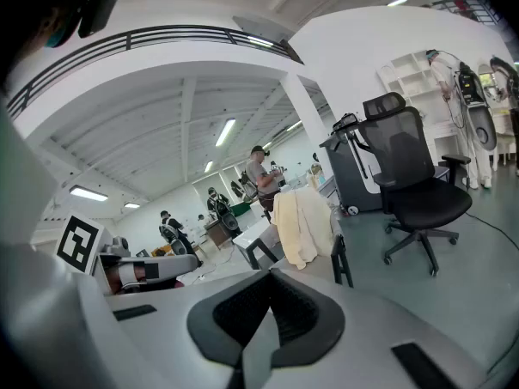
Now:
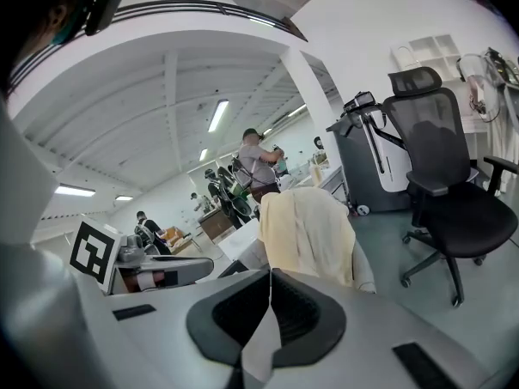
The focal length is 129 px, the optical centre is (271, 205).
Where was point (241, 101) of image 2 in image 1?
[245, 119]
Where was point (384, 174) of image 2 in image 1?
[368, 179]
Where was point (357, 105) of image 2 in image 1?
[343, 125]
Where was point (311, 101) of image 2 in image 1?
[306, 119]
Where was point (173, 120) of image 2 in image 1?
[185, 135]
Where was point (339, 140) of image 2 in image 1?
[330, 154]
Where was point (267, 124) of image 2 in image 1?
[268, 137]
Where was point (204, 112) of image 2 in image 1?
[213, 128]
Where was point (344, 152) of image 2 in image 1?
[334, 163]
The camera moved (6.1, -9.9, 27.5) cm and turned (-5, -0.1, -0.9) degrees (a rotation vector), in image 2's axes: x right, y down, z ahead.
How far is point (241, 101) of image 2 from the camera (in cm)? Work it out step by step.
Match in image 1: (245, 119)
Lens distortion: too large to triangulate
Depth ≈ 264.4 cm
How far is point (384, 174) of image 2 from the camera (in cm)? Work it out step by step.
Match in image 1: (368, 179)
Lens distortion: too large to triangulate
Depth ≈ 95.8 cm
